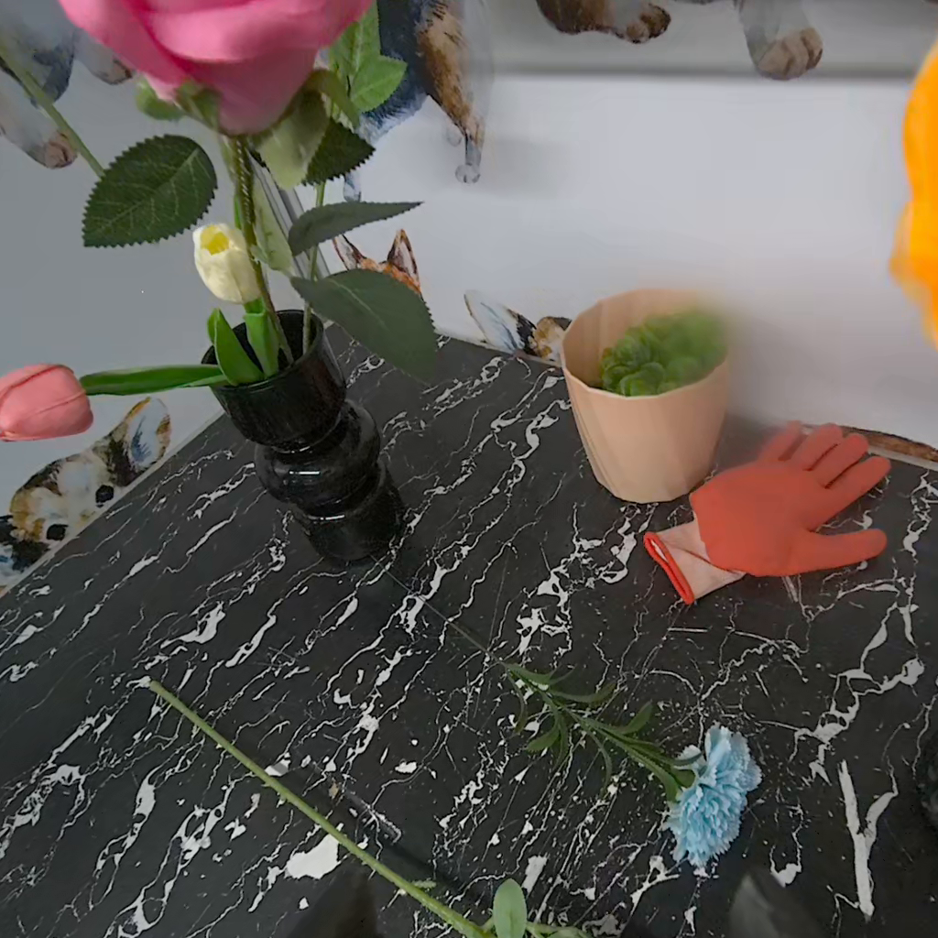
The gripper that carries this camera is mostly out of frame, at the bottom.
Input: How far does the aqua bloom at (703, 821) sit to either side of the jaws?
Output: Around 8.0 cm to the right.
Input: Teleop check — nudging the hand 30 cm forward, would it still be short of the aqua bloom at (703, 821)?
Output: no
